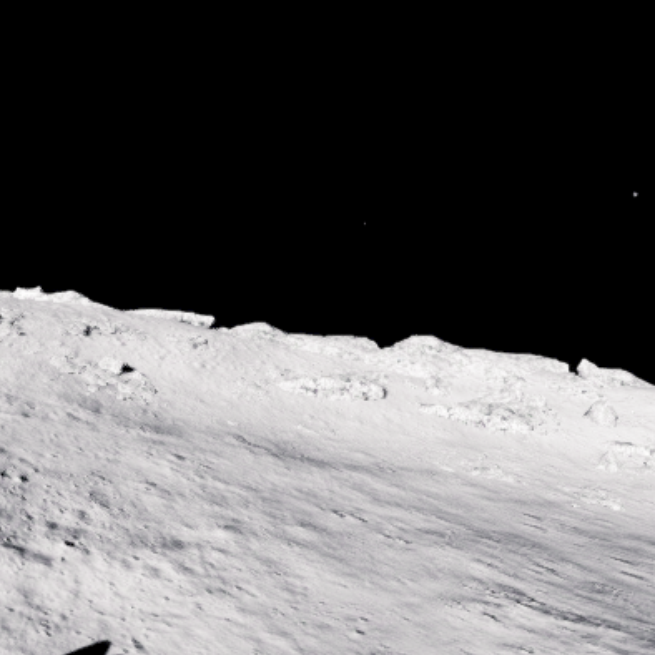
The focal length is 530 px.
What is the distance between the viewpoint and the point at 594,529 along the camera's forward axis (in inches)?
1521

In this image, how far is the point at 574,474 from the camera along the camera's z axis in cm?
5103

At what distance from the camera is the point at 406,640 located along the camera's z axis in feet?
61.3

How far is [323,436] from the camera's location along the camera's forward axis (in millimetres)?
51201

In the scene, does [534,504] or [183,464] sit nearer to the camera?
[183,464]

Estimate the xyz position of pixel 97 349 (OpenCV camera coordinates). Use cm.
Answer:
(-2389, 217, 5451)

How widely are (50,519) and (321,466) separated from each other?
21462mm

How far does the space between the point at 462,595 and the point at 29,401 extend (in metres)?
33.1

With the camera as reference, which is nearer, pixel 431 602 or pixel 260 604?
pixel 260 604

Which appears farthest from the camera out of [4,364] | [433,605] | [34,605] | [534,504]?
[4,364]

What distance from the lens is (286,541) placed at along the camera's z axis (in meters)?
25.4

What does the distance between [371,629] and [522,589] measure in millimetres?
7964

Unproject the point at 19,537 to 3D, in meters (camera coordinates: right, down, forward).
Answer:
(-11.89, 7.93, 21.14)

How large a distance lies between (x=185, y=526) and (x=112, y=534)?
10.7 ft

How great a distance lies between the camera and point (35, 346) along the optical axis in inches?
1993

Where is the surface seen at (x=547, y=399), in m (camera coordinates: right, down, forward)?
(26.05, 8.15, 67.35)

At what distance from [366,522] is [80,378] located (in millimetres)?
30761

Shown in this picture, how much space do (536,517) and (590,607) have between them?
1664 centimetres

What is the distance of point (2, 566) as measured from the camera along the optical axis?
19176 millimetres

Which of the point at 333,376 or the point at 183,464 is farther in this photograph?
the point at 333,376

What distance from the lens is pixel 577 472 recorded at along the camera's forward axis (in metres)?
51.5

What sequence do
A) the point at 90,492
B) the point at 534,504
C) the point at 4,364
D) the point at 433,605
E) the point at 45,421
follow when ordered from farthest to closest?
1. the point at 4,364
2. the point at 534,504
3. the point at 45,421
4. the point at 90,492
5. the point at 433,605

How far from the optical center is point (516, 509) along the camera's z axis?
131ft
